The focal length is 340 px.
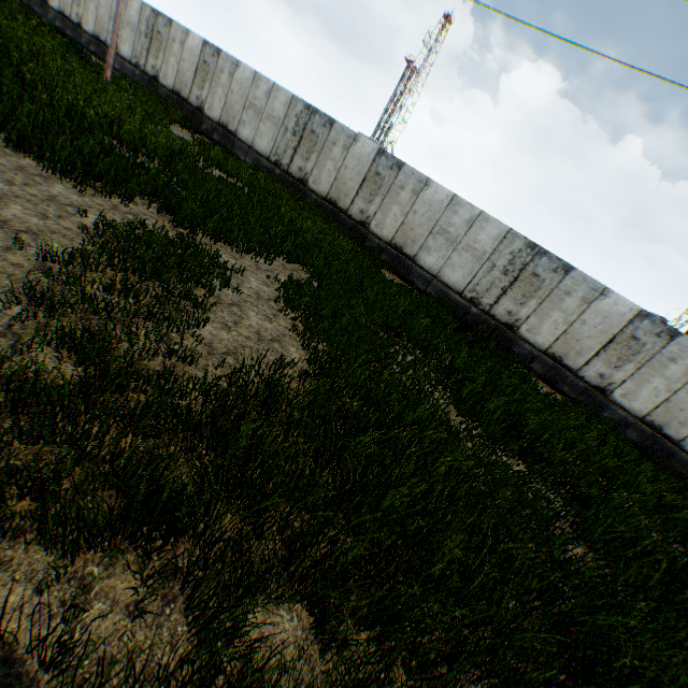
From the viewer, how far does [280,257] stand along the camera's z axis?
8781mm

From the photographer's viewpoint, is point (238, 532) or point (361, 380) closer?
point (238, 532)

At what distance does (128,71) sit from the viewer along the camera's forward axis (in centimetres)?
1923

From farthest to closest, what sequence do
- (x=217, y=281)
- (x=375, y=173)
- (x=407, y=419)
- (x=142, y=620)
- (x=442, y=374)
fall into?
(x=375, y=173)
(x=442, y=374)
(x=217, y=281)
(x=407, y=419)
(x=142, y=620)

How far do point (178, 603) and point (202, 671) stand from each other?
1.70 feet

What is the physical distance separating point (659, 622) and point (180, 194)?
11204 mm

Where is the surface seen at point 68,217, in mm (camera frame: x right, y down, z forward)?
(-4374, -2004, 5457)

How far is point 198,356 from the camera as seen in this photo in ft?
14.6

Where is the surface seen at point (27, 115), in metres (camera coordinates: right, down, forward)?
(-6.26, -4.52, 6.80)

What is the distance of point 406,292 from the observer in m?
12.2

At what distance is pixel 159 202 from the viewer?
23.6 ft

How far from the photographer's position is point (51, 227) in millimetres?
5027

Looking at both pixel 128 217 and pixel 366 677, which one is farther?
pixel 128 217

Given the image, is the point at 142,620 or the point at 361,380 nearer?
the point at 142,620

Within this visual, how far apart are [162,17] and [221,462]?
2420 centimetres

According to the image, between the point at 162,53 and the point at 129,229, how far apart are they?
18649 millimetres

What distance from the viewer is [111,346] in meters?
3.54

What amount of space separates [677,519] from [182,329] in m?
11.0

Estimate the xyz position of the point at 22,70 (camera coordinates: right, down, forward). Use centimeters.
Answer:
(-905, -769, 967)

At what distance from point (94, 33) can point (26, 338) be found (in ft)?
88.2

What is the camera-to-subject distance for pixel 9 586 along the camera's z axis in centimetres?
204

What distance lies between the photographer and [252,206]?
35.6 feet

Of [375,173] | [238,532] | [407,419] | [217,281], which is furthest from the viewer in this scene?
[375,173]
